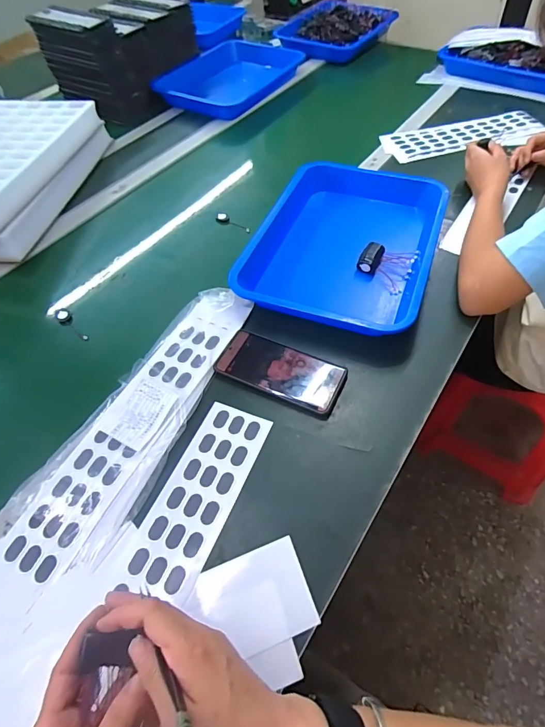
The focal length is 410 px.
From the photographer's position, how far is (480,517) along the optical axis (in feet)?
3.47

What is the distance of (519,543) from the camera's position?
102.2 centimetres

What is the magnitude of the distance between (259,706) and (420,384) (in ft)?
1.18

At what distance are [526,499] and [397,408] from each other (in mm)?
845

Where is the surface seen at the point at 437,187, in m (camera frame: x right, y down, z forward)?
(0.275, -0.293, 0.663)

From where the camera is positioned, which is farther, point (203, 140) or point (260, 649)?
point (203, 140)

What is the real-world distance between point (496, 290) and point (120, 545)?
53.6 centimetres

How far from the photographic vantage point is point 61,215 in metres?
0.76

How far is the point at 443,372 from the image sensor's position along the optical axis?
0.51 metres

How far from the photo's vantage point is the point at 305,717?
28.4cm

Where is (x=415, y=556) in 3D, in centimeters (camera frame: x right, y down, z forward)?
(36.2, 48.3, 102.3)

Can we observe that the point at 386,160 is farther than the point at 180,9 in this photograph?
No

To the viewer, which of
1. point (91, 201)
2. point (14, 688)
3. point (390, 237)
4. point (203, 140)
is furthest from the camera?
point (203, 140)

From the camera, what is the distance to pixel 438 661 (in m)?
0.90

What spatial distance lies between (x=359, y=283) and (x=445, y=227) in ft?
0.66

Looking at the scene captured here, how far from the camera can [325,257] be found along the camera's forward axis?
25.22 inches

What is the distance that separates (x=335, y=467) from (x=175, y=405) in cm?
20.0

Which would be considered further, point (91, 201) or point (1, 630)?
point (91, 201)

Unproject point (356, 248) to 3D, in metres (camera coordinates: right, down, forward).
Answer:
(0.139, -0.189, 0.659)

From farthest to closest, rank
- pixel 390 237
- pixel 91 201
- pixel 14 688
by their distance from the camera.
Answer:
pixel 91 201 → pixel 390 237 → pixel 14 688

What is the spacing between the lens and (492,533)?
1041 millimetres

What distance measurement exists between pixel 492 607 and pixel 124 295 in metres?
1.06

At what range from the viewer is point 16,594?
0.40 meters
